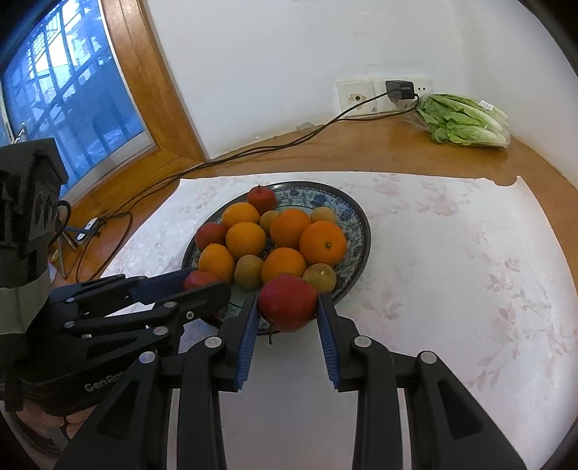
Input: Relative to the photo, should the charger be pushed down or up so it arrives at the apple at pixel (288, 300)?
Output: down
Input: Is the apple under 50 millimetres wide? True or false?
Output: true
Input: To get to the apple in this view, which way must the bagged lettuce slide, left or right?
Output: left
